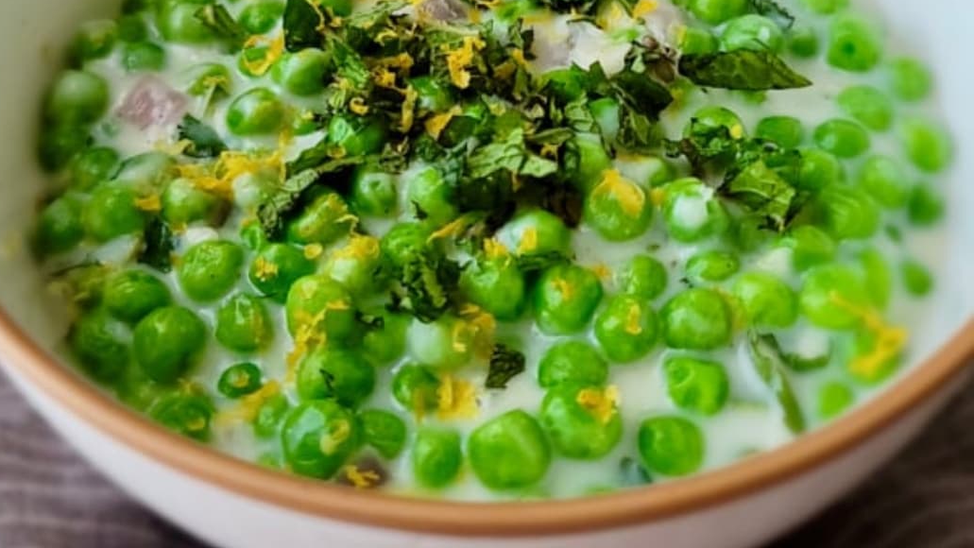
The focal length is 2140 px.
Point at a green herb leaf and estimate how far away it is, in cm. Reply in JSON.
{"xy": [741, 71], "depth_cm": 25.9}
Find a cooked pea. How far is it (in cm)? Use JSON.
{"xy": [508, 451], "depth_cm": 22.7}
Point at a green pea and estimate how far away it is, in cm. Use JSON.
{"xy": [318, 438], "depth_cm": 22.9}
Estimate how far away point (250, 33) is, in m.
0.28
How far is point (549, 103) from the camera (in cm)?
25.4
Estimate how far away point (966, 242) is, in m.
0.25
